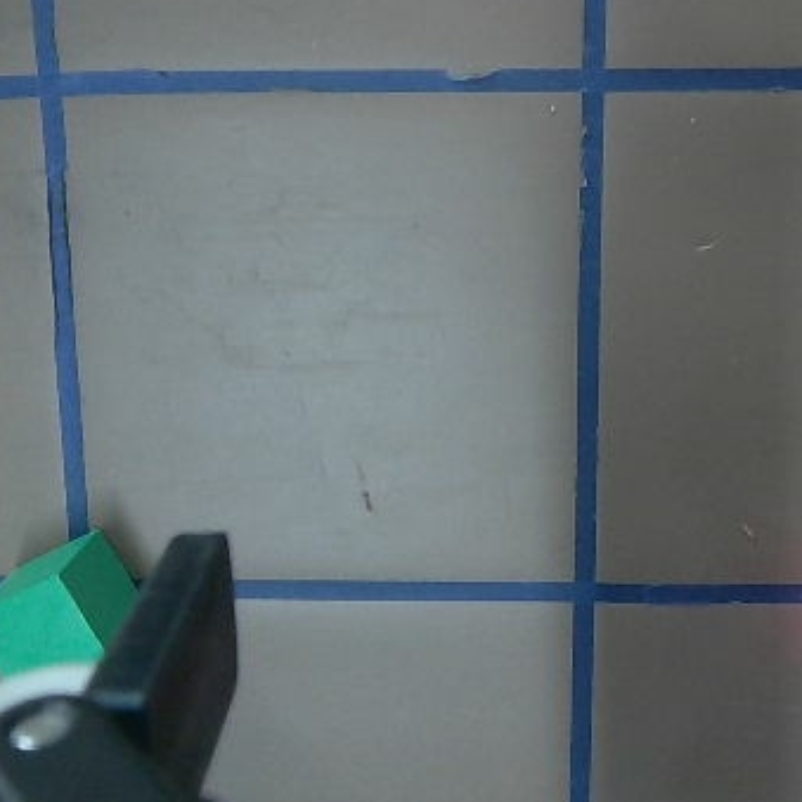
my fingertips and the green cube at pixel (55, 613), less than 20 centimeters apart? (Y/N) N
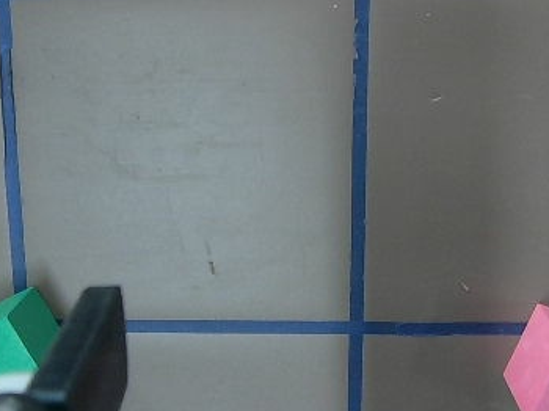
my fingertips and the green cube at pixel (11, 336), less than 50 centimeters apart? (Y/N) Y
